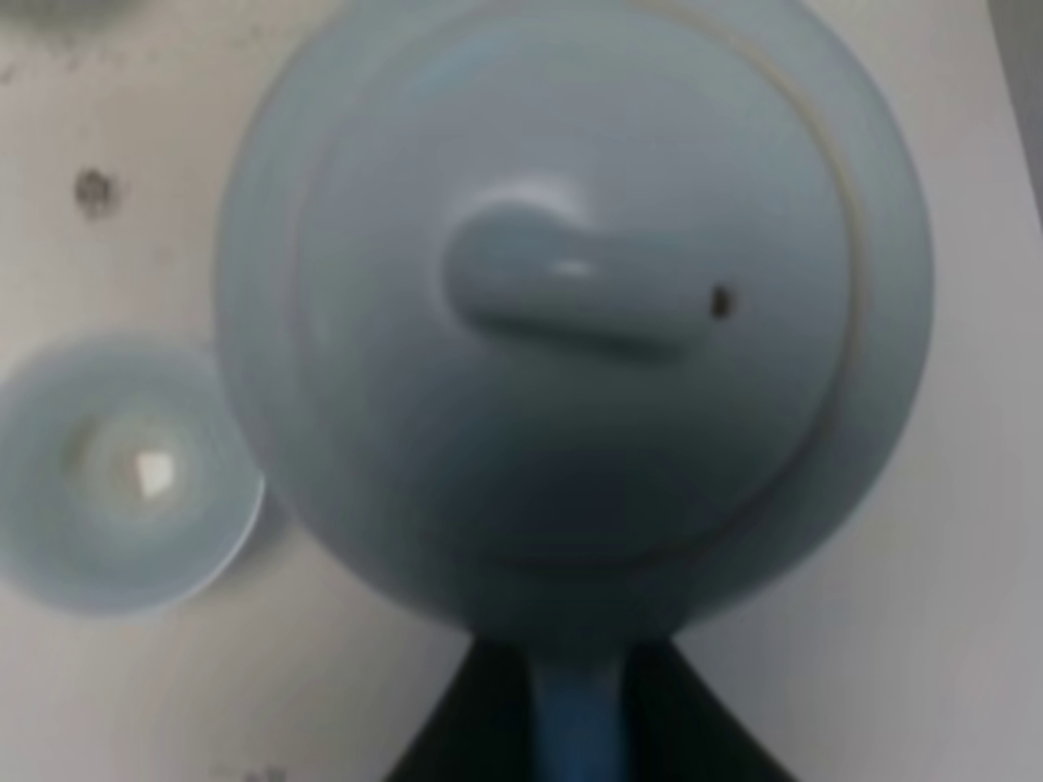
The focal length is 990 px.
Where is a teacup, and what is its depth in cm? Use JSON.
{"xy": [123, 473], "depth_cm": 23.4}
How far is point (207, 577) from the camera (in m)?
0.216
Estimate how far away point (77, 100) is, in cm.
24.3
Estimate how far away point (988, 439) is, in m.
0.310
